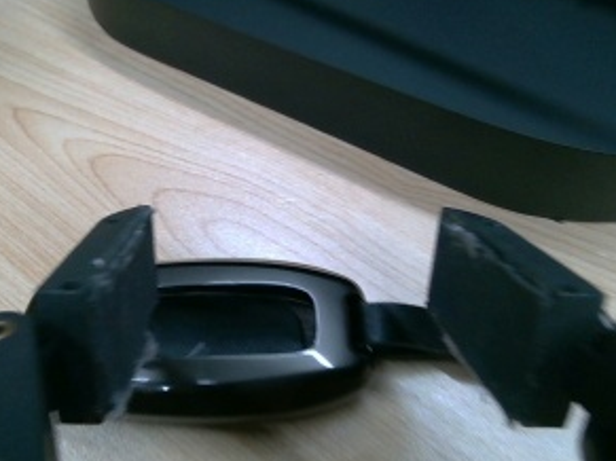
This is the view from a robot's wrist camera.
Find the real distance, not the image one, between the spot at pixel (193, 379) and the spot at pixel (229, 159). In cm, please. 8.2
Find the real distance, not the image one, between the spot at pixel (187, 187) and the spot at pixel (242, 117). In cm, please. 3.8
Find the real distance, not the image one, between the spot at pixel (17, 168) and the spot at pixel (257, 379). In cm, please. 11.7
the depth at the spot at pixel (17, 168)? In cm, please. 15.1
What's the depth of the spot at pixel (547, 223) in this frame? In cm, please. 15.4
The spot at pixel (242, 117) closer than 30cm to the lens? yes
